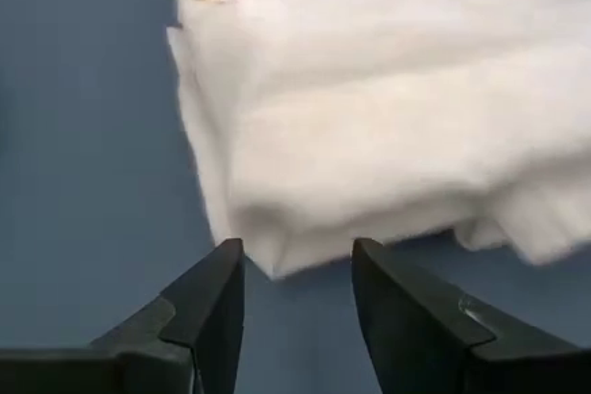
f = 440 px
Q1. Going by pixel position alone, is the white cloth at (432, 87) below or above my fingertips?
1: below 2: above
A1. 2

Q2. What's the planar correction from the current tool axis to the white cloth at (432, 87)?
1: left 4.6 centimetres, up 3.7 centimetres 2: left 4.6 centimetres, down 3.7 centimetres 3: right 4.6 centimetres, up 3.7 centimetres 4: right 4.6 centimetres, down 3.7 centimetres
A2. 3

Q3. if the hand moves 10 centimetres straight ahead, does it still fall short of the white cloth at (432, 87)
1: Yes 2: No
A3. 2

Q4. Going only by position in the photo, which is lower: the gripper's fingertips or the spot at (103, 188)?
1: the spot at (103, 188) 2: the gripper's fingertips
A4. 2

